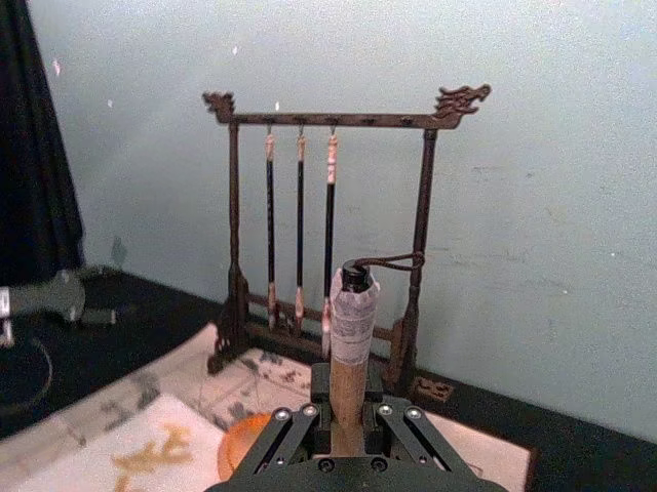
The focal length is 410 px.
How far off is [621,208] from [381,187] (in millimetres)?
271

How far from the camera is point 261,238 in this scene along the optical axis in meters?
0.688

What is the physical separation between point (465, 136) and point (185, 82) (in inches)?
19.30

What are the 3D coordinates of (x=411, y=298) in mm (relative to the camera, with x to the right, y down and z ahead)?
(92, 57, 437)

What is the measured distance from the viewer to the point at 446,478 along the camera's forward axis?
10.3 cm

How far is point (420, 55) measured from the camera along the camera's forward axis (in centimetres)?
48.1

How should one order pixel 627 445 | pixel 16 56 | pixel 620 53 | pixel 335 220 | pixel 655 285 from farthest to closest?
pixel 16 56
pixel 335 220
pixel 627 445
pixel 655 285
pixel 620 53

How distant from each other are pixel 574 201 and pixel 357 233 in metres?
0.272

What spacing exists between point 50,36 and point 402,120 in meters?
0.885

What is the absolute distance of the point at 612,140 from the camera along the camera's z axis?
404mm

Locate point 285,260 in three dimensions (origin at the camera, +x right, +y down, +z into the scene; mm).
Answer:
(-67, 24, 674)

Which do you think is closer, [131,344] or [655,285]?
[655,285]

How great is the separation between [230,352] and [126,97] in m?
0.554

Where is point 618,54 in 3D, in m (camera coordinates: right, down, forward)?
(0.281, -0.185, 0.385)

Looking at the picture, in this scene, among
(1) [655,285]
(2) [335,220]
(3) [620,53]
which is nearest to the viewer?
(3) [620,53]

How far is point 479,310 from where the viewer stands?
20.46 inches

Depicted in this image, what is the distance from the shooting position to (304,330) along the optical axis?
0.686 meters

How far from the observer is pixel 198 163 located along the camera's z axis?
0.730 meters

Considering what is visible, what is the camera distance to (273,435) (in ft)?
0.399

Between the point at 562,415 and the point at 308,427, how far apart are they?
48.9 cm

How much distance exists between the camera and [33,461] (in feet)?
1.346

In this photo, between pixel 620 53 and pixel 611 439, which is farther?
pixel 611 439

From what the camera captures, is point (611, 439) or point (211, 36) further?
point (211, 36)
